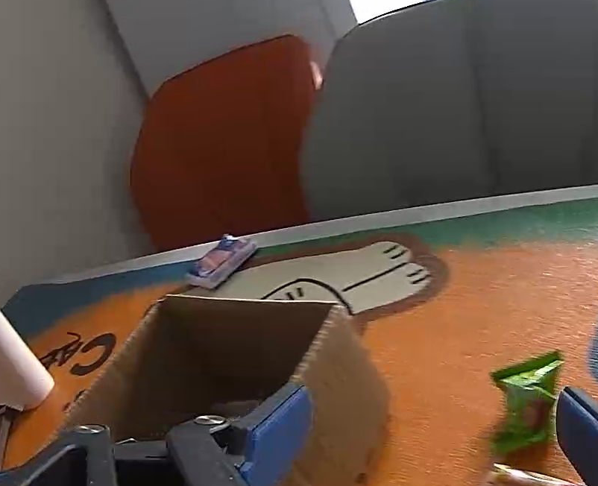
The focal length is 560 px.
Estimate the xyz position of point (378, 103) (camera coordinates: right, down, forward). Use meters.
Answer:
(0.098, -0.180, 0.701)

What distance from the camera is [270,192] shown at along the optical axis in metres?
0.997

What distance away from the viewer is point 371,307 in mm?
448

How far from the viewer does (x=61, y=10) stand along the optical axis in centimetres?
103.0

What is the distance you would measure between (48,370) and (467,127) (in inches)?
23.52

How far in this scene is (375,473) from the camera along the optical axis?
31.2cm

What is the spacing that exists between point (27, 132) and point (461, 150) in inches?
31.69

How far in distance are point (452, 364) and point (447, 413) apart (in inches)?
1.68

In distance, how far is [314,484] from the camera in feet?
0.831

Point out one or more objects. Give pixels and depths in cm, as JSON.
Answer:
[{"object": "little blue packet", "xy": [222, 261], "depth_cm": 59.8}, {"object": "bright mat", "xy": [487, 311], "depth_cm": 38.5}, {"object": "box", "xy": [233, 357], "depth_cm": 37.6}, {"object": "green snack packet", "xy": [524, 401], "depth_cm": 27.8}]

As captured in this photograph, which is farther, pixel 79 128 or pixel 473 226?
pixel 79 128

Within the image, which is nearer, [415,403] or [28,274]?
[415,403]

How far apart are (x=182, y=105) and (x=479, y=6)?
601 millimetres

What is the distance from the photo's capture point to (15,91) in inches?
37.51

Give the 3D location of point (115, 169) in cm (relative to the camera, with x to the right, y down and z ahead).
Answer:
(-40.0, -15.6, 115.3)

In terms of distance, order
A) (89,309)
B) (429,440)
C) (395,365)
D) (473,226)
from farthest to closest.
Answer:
(89,309) → (473,226) → (395,365) → (429,440)

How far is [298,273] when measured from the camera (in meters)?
0.540

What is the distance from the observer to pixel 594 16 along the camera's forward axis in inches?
21.03
